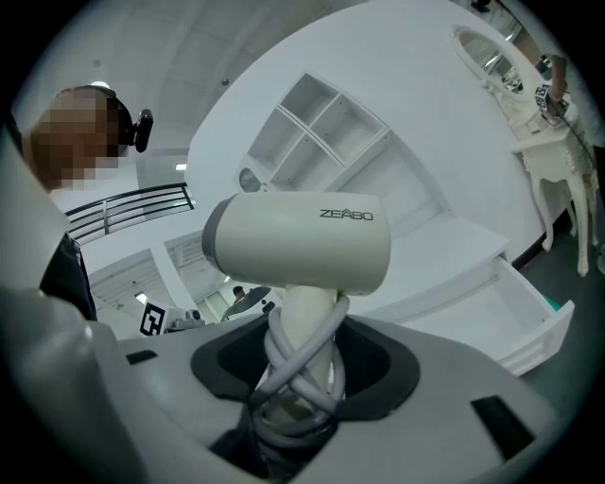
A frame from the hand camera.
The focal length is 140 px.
[request] is the camera less than 5 inches away from the spot at pixel 309,322
[reply] yes
[request] Quick check: how far is the spot at pixel 285,240 from the spot at pixel 231,128?
[reply] Estimated: 75.5 inches.
[request] Hey, which is nearer the camera, the spot at pixel 231,128 or the spot at pixel 331,216?
[reply] It's the spot at pixel 331,216.
[request] whats closer to the camera the spot at pixel 394,124 or the spot at pixel 285,240
[reply] The spot at pixel 285,240 is closer.
[request] Tell me if the spot at pixel 358,198 is nearer to the camera than 9 inches.
[reply] yes
[request] Along the viewing direction, how far away is the spot at pixel 343,207?
[reply] That's 3.5 inches.
